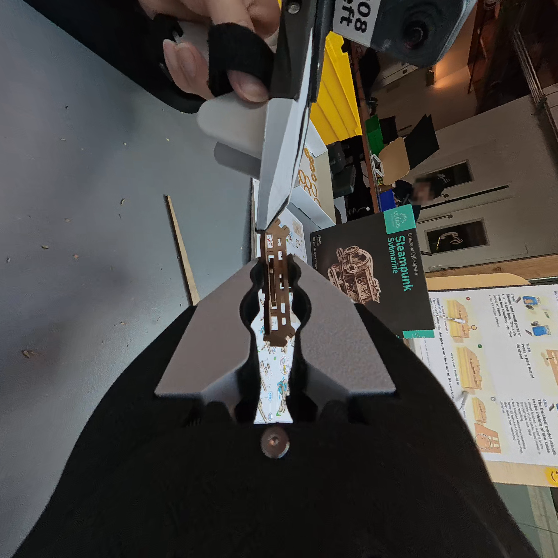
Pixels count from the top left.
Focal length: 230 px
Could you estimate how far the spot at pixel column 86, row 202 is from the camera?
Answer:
142 millimeters
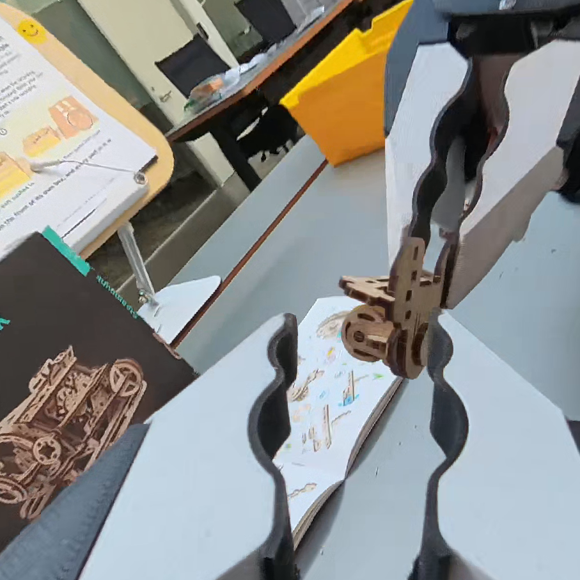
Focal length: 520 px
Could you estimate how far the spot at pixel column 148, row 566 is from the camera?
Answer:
68 millimeters
